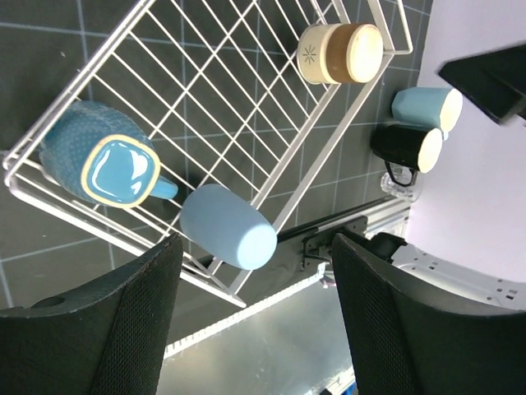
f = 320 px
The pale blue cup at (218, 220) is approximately 2.6 inches in width.
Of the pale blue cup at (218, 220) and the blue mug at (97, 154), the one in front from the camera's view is the blue mug.
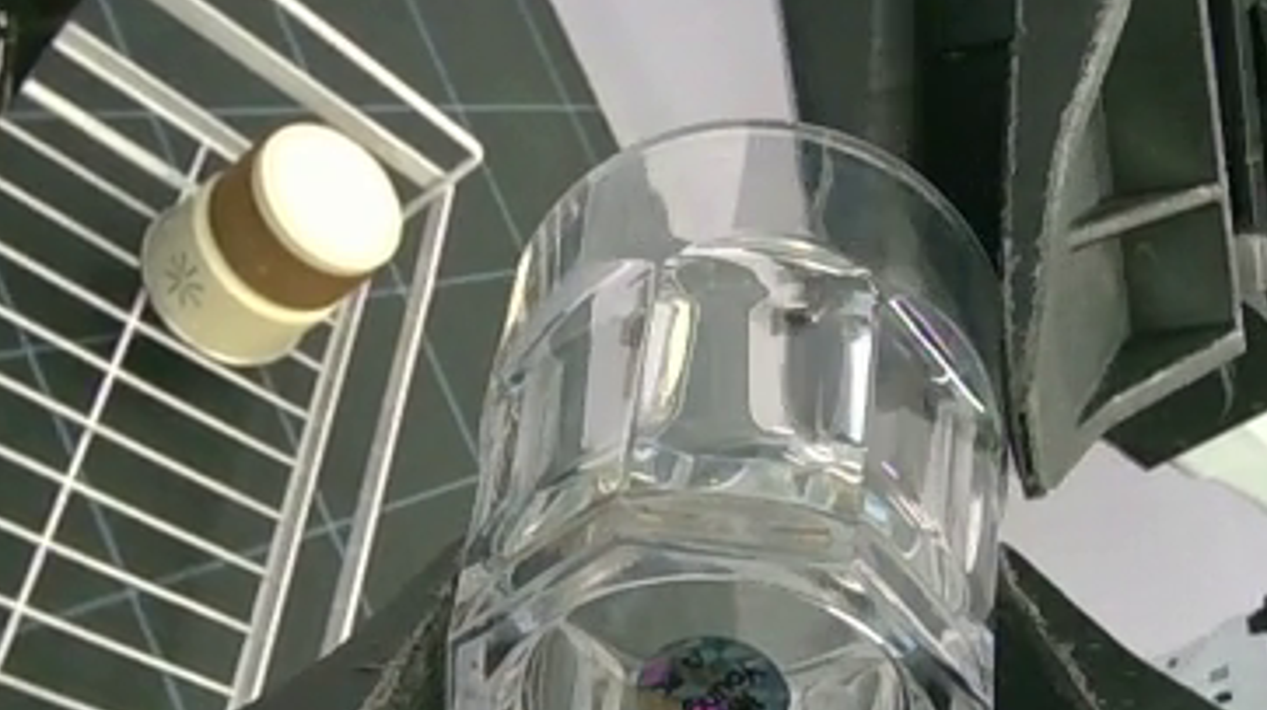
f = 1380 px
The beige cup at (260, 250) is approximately 2.6 inches in width.
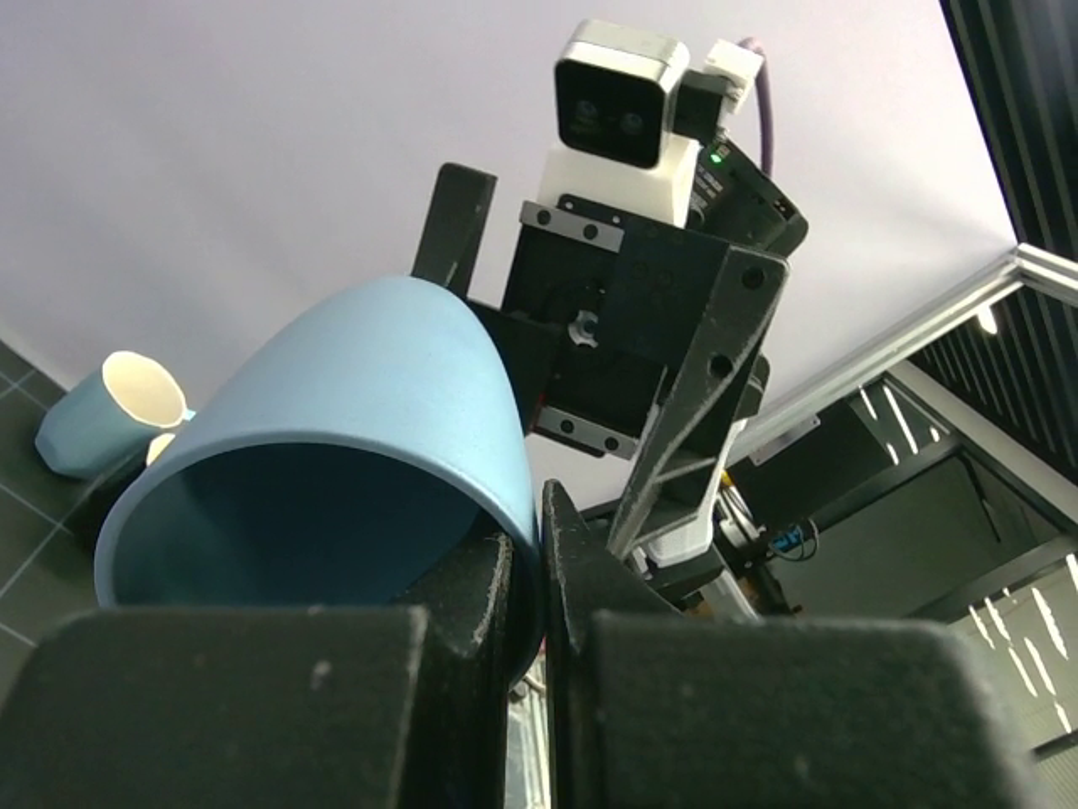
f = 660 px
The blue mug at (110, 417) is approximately 3.0 inches in width.
